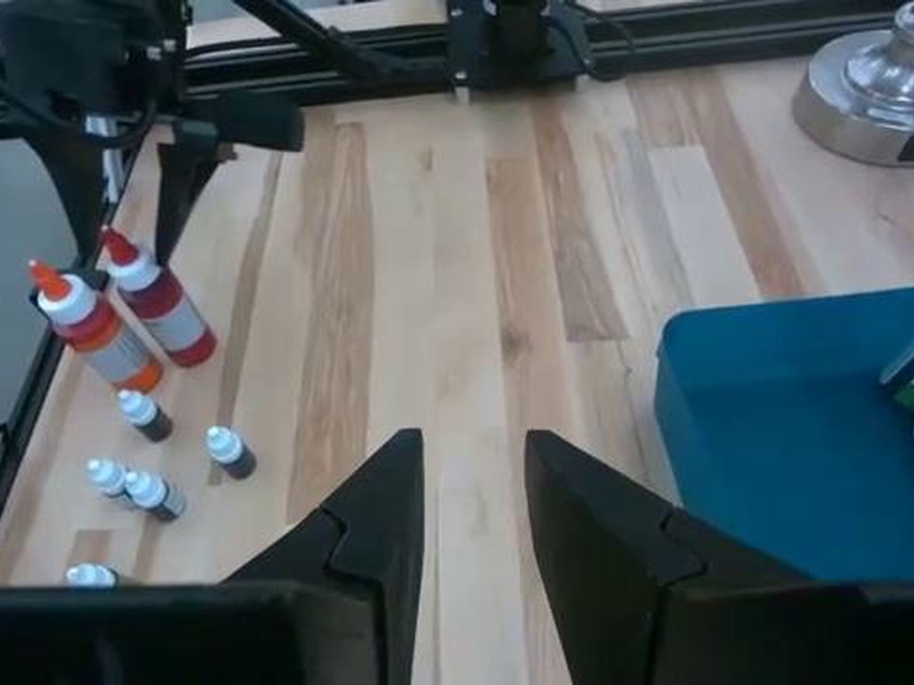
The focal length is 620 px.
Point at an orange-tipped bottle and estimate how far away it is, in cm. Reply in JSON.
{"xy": [84, 320], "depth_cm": 36.0}
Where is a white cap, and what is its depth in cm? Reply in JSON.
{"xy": [225, 444], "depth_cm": 35.2}
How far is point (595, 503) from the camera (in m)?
0.076
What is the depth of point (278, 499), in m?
0.370
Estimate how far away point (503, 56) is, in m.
0.551
